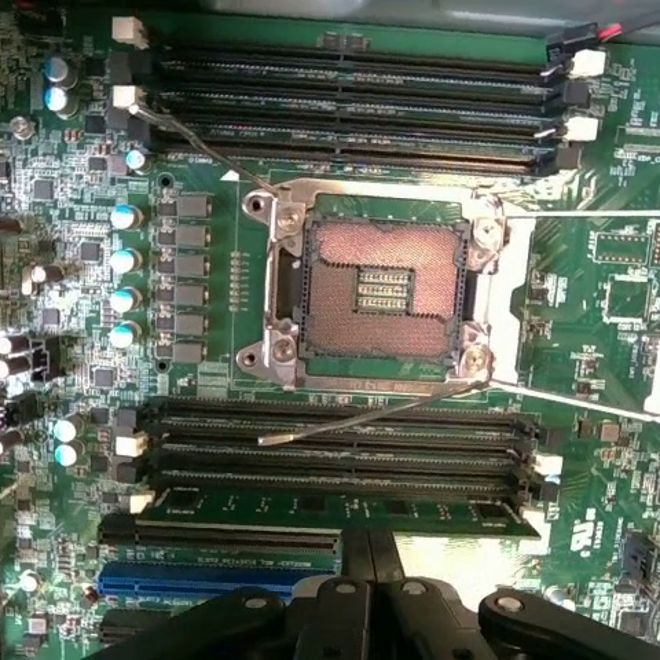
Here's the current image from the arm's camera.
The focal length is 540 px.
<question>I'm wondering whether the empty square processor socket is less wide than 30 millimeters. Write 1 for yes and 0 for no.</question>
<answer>0</answer>
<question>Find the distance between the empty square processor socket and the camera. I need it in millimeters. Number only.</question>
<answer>199</answer>
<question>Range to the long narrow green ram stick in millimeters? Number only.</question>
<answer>191</answer>
